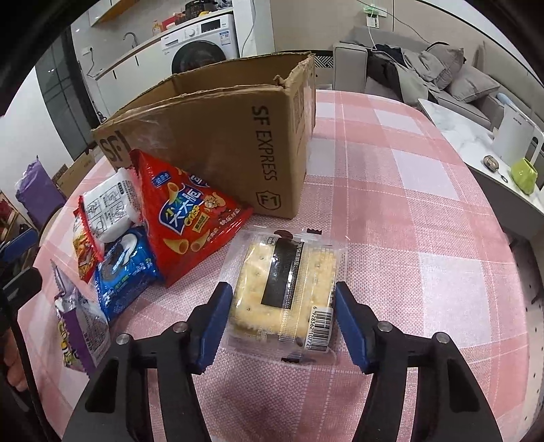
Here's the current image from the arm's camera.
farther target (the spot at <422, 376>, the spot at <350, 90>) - the spot at <350, 90>
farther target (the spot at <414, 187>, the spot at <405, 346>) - the spot at <414, 187>
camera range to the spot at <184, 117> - 4.1 inches
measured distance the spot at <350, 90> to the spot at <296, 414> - 56.5 inches
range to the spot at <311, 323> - 4.3 inches
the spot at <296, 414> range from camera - 3.4 inches
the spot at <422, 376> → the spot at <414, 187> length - 7.2 inches
